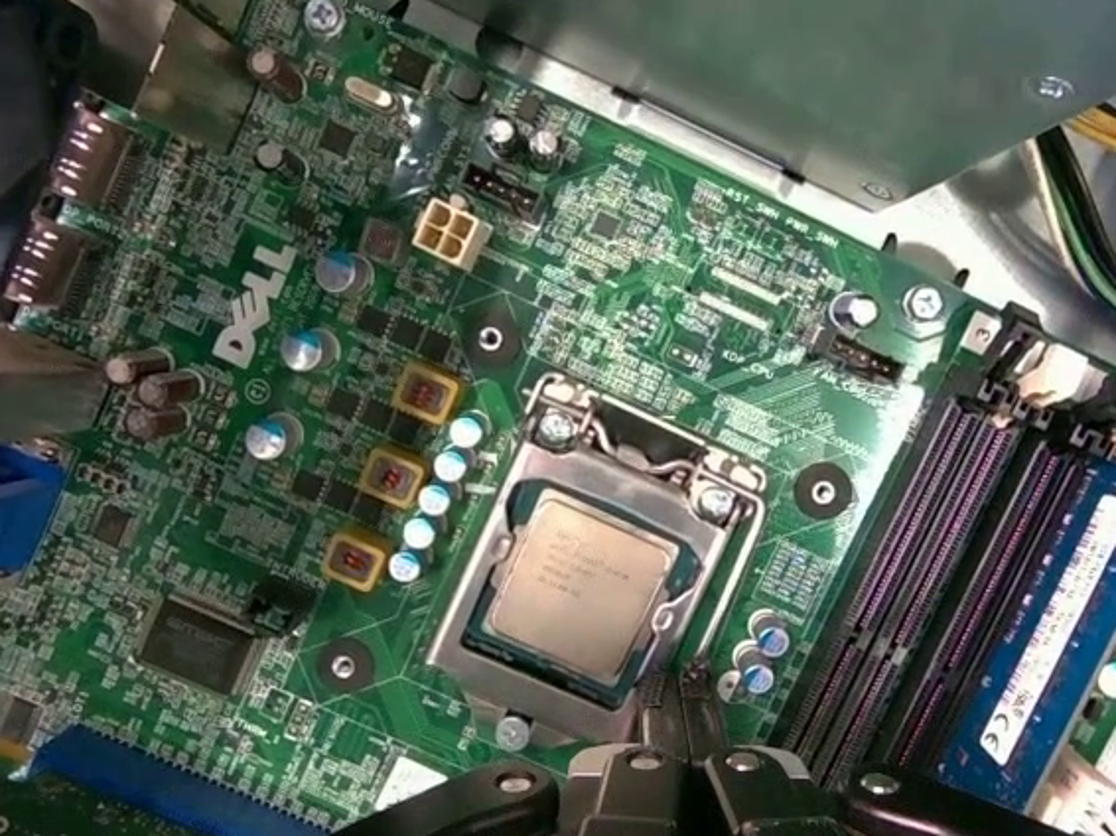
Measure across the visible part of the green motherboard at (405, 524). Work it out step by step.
True size: about 15.9 cm
Edge pixels: (275, 805), (596, 117)
Size in pixels = sqrt((596 - 275)^2 + (805 - 117)^2) = 759 px
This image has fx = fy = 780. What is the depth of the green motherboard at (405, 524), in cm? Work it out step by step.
Distance from the camera = focal length * true size / size in pixels = 780 * 15.9 / 759 = 16.3 cm
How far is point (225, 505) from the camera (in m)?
0.160
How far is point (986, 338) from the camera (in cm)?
16.0
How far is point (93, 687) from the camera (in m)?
0.162
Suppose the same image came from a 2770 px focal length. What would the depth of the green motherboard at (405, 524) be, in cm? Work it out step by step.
Distance from the camera = focal length * true size / size in pixels = 2770 * 15.9 / 759 = 58.0 cm
